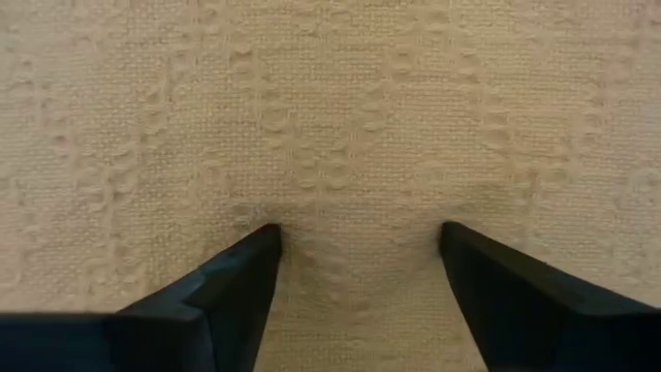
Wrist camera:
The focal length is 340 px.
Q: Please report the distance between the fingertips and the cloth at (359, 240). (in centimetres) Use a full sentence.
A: From the end effector fingertips to the cloth at (359, 240) it is 0.6 centimetres.
